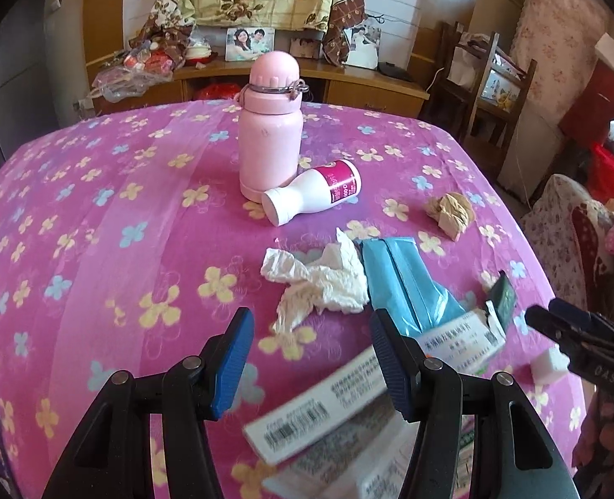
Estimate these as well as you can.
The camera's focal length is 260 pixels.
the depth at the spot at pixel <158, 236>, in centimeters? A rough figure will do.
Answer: 25 centimeters.
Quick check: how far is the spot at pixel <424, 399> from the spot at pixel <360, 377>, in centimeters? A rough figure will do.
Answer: 8 centimeters.
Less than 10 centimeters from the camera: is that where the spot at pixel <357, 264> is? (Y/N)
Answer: N.
